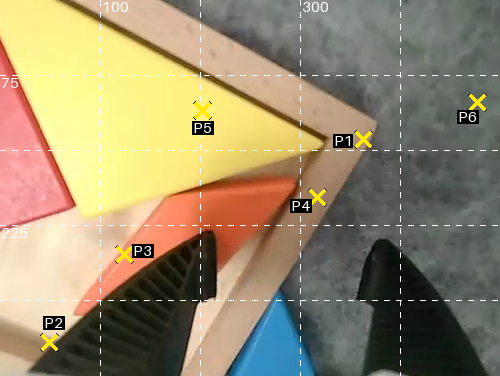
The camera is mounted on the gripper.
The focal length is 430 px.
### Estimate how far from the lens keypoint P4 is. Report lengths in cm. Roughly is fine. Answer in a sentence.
From the viewpoint of this photo, keypoint P4 is 13 cm away.

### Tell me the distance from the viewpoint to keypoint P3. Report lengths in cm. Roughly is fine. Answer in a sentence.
Keypoint P3 appears at a camera distance of 13 cm.

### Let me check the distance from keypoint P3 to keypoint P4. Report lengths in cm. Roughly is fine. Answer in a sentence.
In the real scene, keypoint P3 and keypoint P4 are separated by 6 cm, point to point.

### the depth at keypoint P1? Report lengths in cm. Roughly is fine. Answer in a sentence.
Keypoint P1 is at a depth of 12 cm.

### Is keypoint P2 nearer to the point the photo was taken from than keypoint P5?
No.

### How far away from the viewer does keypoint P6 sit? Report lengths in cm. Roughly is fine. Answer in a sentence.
The distance from the camera to keypoint P6 comes out to 13 cm.

